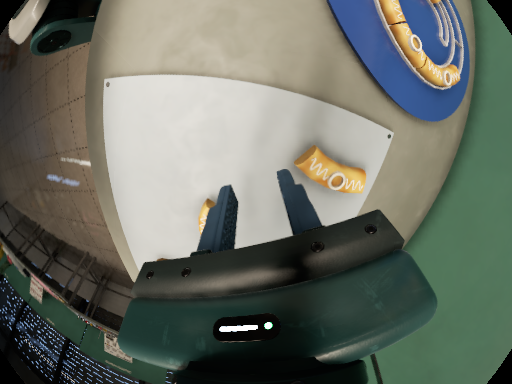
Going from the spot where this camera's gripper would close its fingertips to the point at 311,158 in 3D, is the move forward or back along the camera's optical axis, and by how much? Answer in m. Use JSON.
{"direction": "forward", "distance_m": 0.029}

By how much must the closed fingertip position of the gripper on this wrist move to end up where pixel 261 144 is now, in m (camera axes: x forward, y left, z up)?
(0.040, -0.005, 0.048)

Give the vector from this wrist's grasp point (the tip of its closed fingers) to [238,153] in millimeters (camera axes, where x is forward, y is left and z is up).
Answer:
(44, 20, 39)

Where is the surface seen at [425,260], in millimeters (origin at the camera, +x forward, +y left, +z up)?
(253, -375, -151)

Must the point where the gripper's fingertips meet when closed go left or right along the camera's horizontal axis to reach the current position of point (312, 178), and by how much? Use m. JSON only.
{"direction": "right", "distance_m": 0.063}

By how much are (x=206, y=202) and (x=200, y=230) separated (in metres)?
0.043

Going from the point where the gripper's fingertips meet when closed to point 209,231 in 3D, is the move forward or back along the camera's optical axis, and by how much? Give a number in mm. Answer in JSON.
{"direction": "back", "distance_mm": 51}

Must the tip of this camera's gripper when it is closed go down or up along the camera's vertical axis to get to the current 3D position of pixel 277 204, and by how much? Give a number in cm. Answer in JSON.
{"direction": "down", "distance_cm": 2.0}

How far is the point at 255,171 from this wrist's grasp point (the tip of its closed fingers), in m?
0.060

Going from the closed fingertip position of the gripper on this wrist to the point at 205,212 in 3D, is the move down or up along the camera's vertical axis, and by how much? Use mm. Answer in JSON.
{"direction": "down", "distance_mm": 29}

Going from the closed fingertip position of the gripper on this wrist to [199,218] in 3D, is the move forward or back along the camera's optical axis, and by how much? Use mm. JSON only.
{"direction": "forward", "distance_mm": 66}

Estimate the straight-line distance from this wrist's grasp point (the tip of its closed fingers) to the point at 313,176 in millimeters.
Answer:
77

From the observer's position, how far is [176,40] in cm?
13.3

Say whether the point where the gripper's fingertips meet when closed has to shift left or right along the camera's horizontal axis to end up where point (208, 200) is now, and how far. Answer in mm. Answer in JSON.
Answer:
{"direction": "left", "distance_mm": 59}

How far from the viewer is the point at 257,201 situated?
0.230 meters

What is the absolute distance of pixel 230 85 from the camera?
0.521 feet

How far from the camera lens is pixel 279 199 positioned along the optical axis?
0.230m

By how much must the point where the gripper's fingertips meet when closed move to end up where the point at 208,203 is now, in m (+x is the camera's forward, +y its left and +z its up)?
(0.062, 0.058, -0.018)
